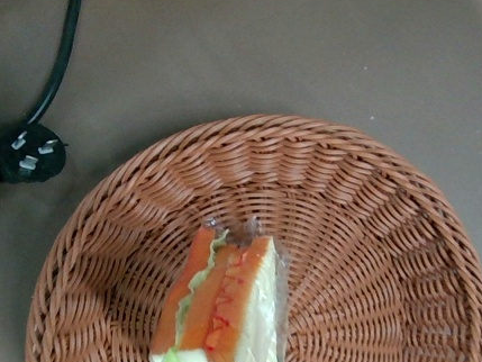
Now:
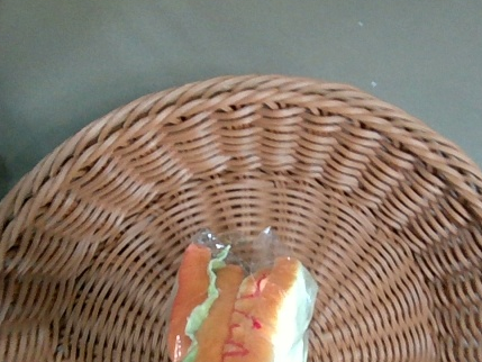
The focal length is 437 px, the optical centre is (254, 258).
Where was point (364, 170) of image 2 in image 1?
[358, 190]
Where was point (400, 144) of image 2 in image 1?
[387, 175]
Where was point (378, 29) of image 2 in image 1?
[379, 74]
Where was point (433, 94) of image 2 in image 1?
[419, 130]
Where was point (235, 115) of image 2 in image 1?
[263, 144]
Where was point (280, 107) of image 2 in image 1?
[298, 140]
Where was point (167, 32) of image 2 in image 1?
[210, 65]
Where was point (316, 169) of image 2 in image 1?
[320, 185]
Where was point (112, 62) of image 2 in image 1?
[165, 87]
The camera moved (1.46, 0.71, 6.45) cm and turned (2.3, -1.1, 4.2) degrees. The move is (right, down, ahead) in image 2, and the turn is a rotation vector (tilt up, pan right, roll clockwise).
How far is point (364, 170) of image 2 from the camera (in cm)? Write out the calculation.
Same point in image 1: (358, 190)
Lens distortion: small
Corrected for the turn = (358, 190) rotated by (-2.3, 1.1, -4.2) degrees = (362, 200)
Parallax in y = 200 - 170 = 30 px
Pixels from centre = 200 - 258 = -58 px
Depth = (focal length × move down - pixels from centre × move ahead) / parallax = (437 × 0.71 - (-58) × 6.45) / 30 = (310.27 - (-374.1)) / 30 = 684.37 / 30 = 22.8 cm
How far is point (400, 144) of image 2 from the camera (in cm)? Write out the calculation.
Same point in image 1: (387, 175)
Lens distortion: small
Corrected for the turn = (387, 175) rotated by (-2.3, 1.1, -4.2) degrees = (389, 183)
Parallax in y = 183 - 144 = 39 px
Pixels from centre = 183 - 258 = -75 px
Depth = (focal length × move down - pixels from centre × move ahead) / parallax = (437 × 0.71 - (-75) × 6.45) / 39 = (310.27 - (-483.75)) / 39 = 794.02 / 39 = 20.4 cm
